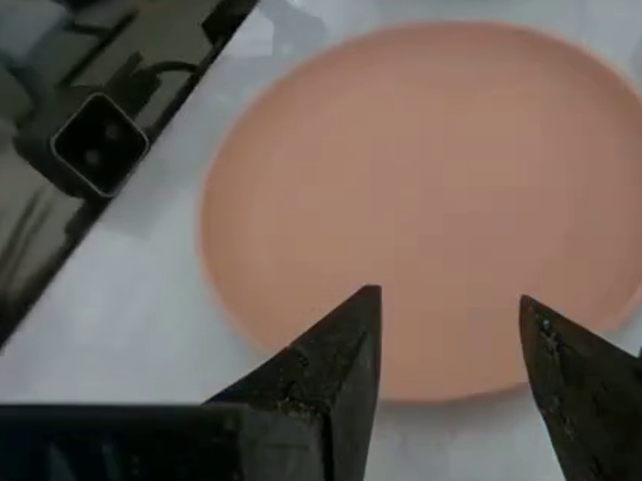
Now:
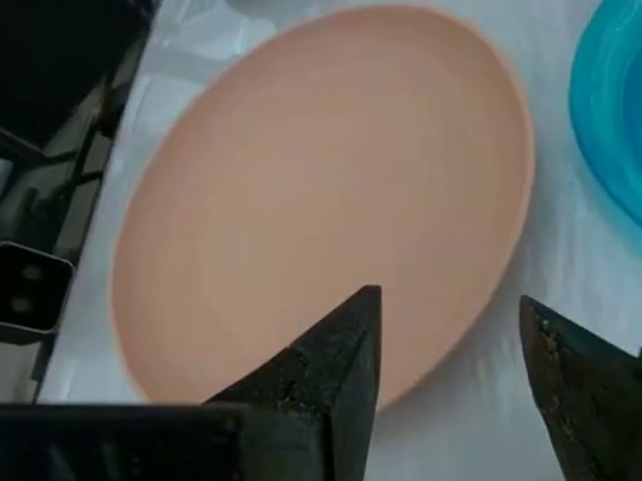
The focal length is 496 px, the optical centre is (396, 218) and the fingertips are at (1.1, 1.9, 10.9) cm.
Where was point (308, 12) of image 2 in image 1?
[454, 12]
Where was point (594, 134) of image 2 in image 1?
out of view
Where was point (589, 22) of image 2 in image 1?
out of view
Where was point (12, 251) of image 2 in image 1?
[105, 105]
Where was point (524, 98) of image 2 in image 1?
out of view
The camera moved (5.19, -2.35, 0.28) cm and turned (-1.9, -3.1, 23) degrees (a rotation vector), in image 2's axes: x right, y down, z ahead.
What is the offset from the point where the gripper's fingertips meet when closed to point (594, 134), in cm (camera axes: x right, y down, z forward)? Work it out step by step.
In image 1: out of view, so can't triangulate
Depth ≈ 17.1 cm
Right of the camera = (x - centre x) · depth / focal length = (594 - 396) · 17.1 / 496 = 6.8 cm
Down from the camera = (y - centre y) · depth / focal length = (134 - 218) · 17.1 / 496 = -2.9 cm
Offset = (right, down, depth) - fingertips = (6.8, -2.9, 17.1) - (1.1, 1.9, 10.9) = (5.7, -4.8, 6.2) cm
Is that point where the fingertips would close? no
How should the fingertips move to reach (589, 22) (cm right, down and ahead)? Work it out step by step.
In image 1: out of view, so can't triangulate
Depth ≈ 19.0 cm
Right of the camera = (x - centre x) · depth / focal length = (589 - 396) · 19.0 / 496 = 7.4 cm
Down from the camera = (y - centre y) · depth / focal length = (22 - 218) · 19.0 / 496 = -7.5 cm
Offset = (right, down, depth) - fingertips = (7.4, -7.5, 19.0) - (1.1, 1.9, 10.9) = (6.3, -9.4, 8.1) cm
Is that point where the fingertips would close? no
